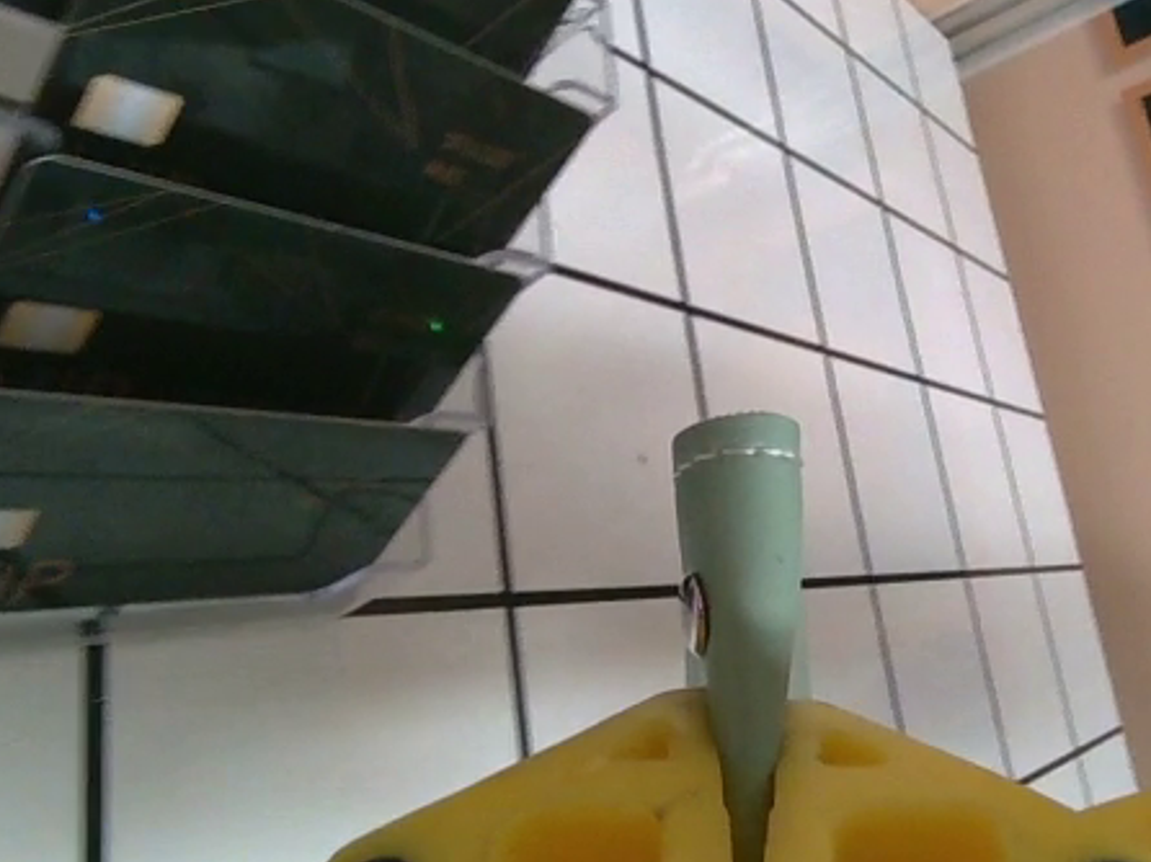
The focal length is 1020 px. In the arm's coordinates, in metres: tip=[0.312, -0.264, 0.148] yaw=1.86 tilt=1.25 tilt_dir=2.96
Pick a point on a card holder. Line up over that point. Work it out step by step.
Card holder: at (744, 556)
Going straight down, the gripper lands at: (33, 854)
Gap right in the picture ≈ -0.012 m (as if seen from straight overhead; perspective puts the point's pixel right of the landing spot)
Gap up in the picture ≈ 0.012 m
Picture right, in the arm's axes = (cos(yaw), sin(yaw)) = (cos(1.86), sin(1.86)) = (-0.285, 0.958)
Picture up, in the arm's axes = (-sin(yaw), cos(yaw)) = (-0.958, -0.285)
Move = gap right * picture right + gap up * picture up = -0.012 * (-0.285, 0.958) + 0.012 * (-0.958, -0.285) = (-0.008, -0.015) m
Target = tip + move = (0.312, -0.264) + (-0.008, -0.015) = (0.304, -0.279) m
Length of the move = sqrt((-0.008)^2 + (-0.015)^2) = 0.017 m
Lined up to begin with (within 0.02 m)? 0.017 < 0.02, so yes
